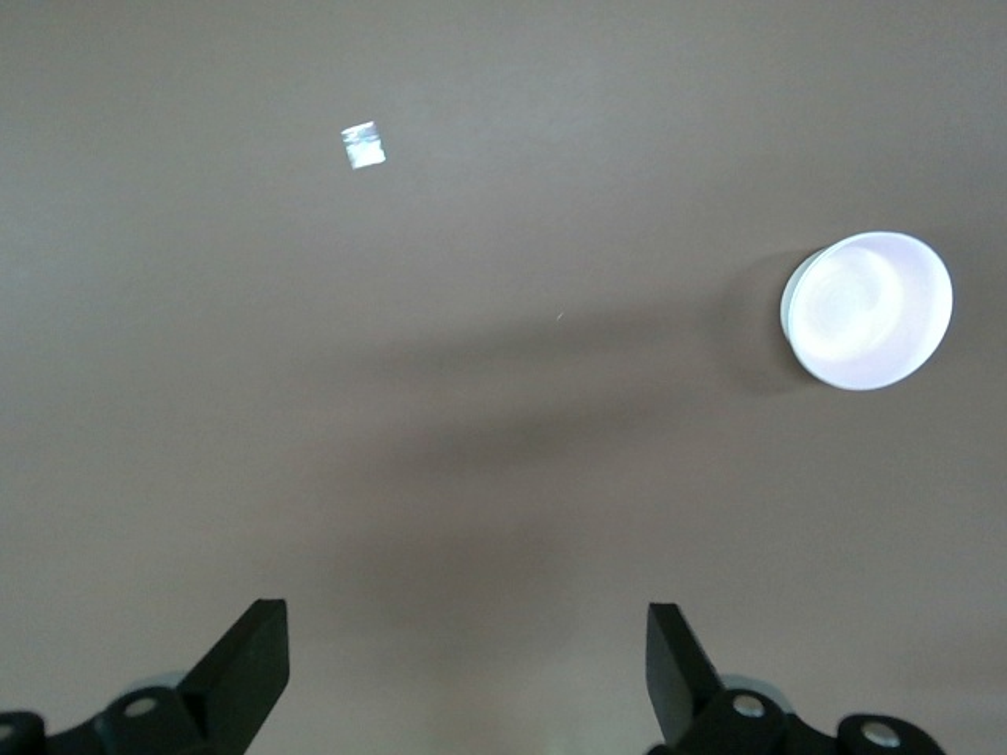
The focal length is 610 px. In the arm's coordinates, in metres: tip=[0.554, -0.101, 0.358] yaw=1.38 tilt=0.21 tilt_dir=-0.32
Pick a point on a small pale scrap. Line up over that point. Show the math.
Small pale scrap: pixel (362, 140)
Where the gripper would land: (506, 333)
Error right in the image ≈ -0.105 m
Error up in the image ≈ 0.152 m
Image right, in the arm's axes = (cos(yaw), sin(yaw)) = (cos(1.38), sin(1.38)) = (0.190, 0.982)
Image up, in the arm's axes = (-sin(yaw), cos(yaw)) = (-0.982, 0.190)
Move = error right × image right + error up × image up = -0.105 × (0.190, 0.982) + 0.152 × (-0.982, 0.190) = (-0.169, -0.074) m
Target = tip + move = (0.554, -0.101) + (-0.169, -0.074) = (0.385, -0.175) m
Distance to move = √((-0.169)² + (-0.074)²) = 0.184 m
Already lined up (within 0.02 m)? 0.184 ≥ 0.02, so no
